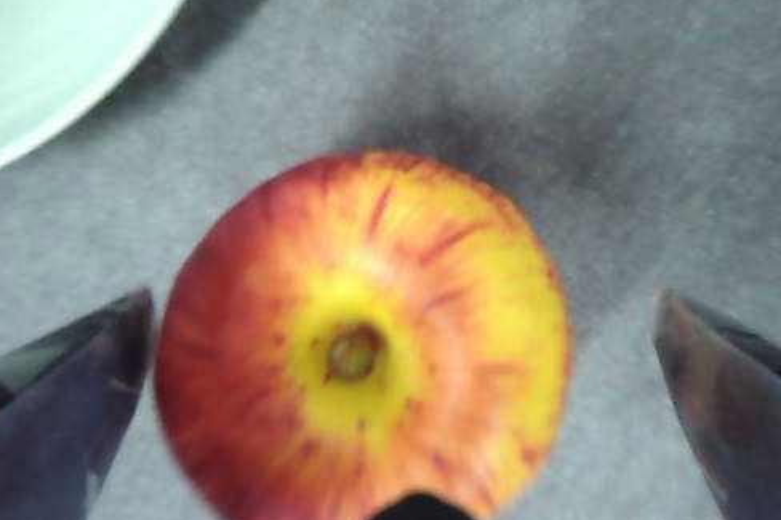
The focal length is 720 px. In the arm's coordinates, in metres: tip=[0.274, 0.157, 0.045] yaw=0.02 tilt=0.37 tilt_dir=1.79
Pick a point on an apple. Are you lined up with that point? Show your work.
Apple: pixel (365, 346)
Going straight down, the gripper lands at: (408, 308)
Gap right in the image ≈ -0.005 m
Gap up in the image ≈ -0.003 m
Image right, in the arm's axes = (cos(yaw), sin(yaw)) = (cos(0.02), sin(0.02)) = (1.000, 0.020)
Image up, in the arm's axes = (-sin(yaw), cos(yaw)) = (-0.020, 1.000)
Move = gap right * image right + gap up * image up = -0.005 * (1.000, 0.020) + (-0.003) * (-0.020, 1.000) = (-0.005, -0.003) m
New position = tip + move = (0.274, 0.157) + (-0.005, -0.003) = (0.269, 0.154) m
Length of the move = sqrt((-0.005)^2 + (-0.003)^2) = 0.006 m
Lined up (within 0.02 m)? 0.006 < 0.02, so yes
